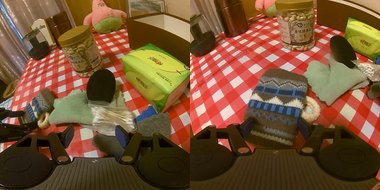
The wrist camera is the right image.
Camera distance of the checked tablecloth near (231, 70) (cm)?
It's about 25.4 cm away.
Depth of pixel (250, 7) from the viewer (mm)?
The camera is 432 mm from pixel (250, 7).
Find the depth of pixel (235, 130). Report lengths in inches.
About 3.3 in from the camera.
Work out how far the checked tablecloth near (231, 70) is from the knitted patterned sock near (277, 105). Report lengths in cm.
~17.3 cm
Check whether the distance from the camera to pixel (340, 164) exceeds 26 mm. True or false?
True
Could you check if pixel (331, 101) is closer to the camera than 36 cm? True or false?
True
